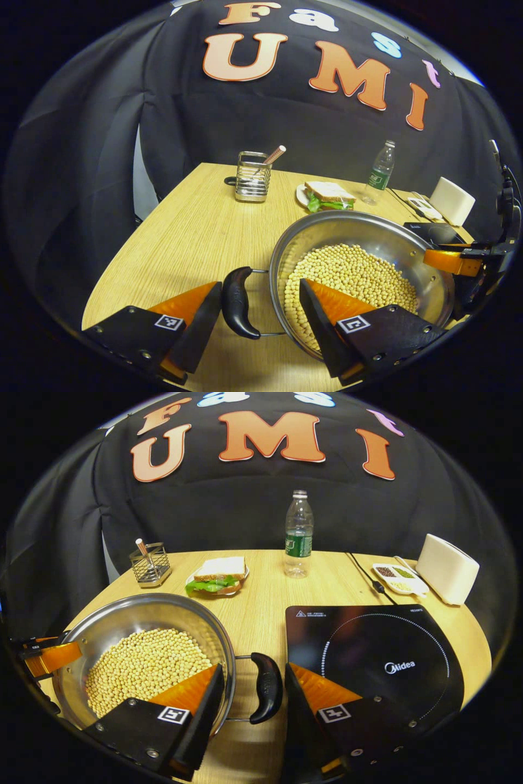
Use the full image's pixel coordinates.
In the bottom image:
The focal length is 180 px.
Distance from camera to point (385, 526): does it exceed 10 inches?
Yes.
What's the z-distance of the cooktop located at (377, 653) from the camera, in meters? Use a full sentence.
In camera coordinates, the cooktop located at (377, 653) has a depth of 0.17 meters.
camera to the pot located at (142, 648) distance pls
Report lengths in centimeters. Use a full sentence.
Seen from the camera, the pot located at (142, 648) lies at a depth of 21 centimeters.
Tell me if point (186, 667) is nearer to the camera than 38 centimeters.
Yes.
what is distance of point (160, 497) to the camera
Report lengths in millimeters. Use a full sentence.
The camera is separated from point (160, 497) by 506 millimeters.
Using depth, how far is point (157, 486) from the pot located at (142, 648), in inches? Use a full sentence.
As the crow flies, point (157, 486) to the pot located at (142, 648) is 26 inches.
